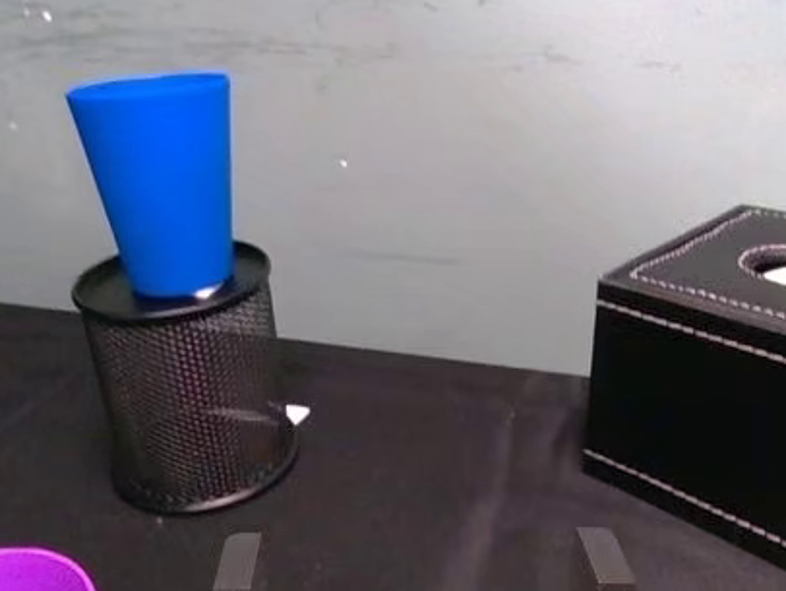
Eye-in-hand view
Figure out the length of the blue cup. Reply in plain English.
It measures roughly 0.092 meters.

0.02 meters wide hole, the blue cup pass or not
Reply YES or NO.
NO.

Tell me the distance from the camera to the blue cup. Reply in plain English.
I'd say 0.276 meters.

